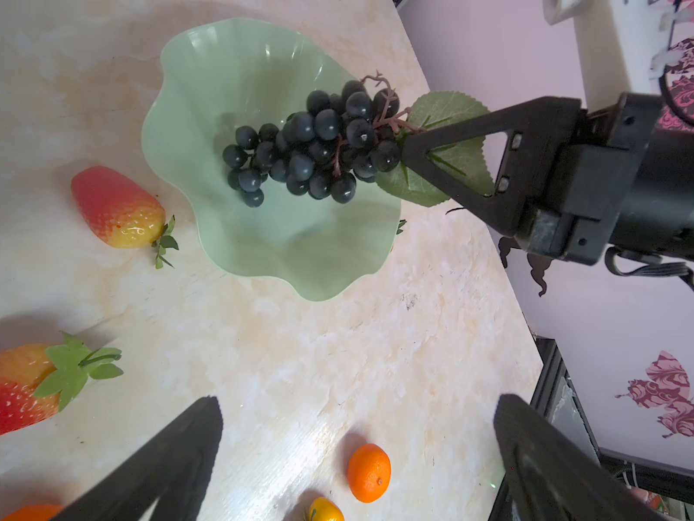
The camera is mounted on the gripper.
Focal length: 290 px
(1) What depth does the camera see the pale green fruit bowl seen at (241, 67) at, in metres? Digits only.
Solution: 0.243
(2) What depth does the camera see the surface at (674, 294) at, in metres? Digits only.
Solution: 0.448
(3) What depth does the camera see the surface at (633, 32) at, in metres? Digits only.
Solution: 0.119
